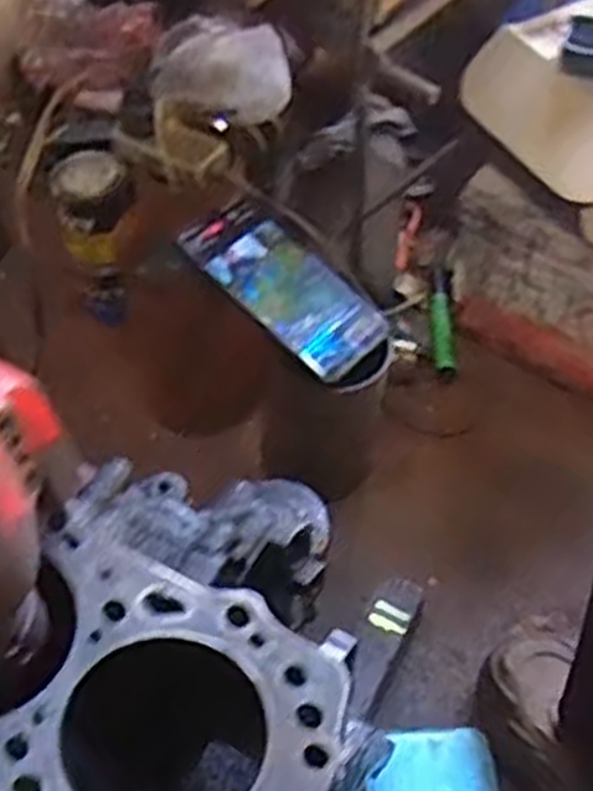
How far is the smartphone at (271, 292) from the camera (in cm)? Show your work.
Opposite edges: (211, 212), (367, 360)
Real span across the view ≈ 16.4 cm
Span in the image = √((367 - 211)² + (360 - 212)²) = 215 px
Focal length ≈ 980 px
Depth = focal length × real span / span in the image = 980 × 16.4 / 215 = 74.8 cm
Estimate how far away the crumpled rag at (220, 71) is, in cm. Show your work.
Opposite edges: (150, 71), (291, 71)
Real span across the view ≈ 14.0 cm
Span in the image = 291 - 150 = 141 px
Depth = focal length × real span / span in the image = 980 × 14.0 / 141 = 97.3 cm
